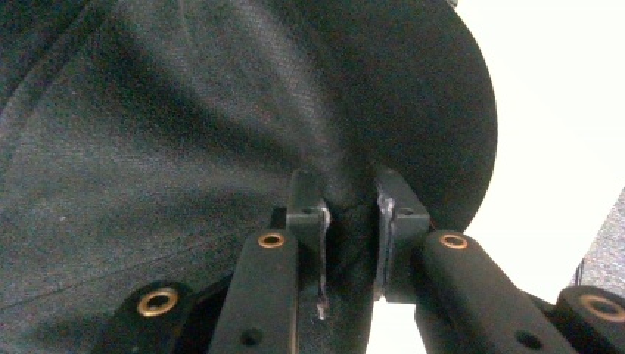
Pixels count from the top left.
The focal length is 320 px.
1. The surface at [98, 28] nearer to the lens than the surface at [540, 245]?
Yes
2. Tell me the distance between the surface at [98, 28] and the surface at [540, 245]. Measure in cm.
43.9
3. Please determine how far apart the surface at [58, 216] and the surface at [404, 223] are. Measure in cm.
20.8
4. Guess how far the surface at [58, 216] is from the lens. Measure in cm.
19.2
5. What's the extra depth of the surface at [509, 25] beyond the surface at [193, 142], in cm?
16.0
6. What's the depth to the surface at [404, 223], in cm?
8.3
